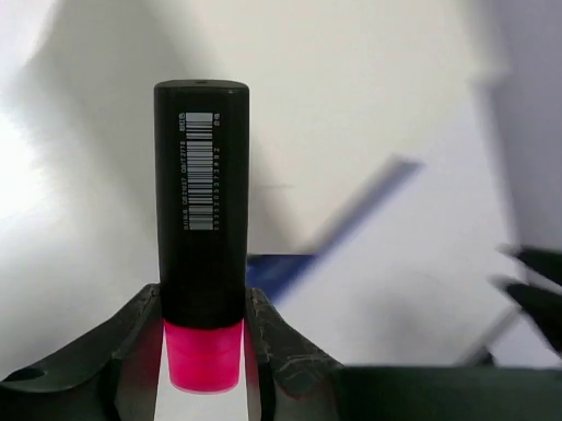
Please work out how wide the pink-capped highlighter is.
Measured across, the pink-capped highlighter comes to 2.6 centimeters.
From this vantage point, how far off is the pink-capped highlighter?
From the viewpoint of this photo, the pink-capped highlighter is 11.2 centimeters away.
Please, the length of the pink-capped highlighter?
The estimate for the length of the pink-capped highlighter is 9.5 centimeters.
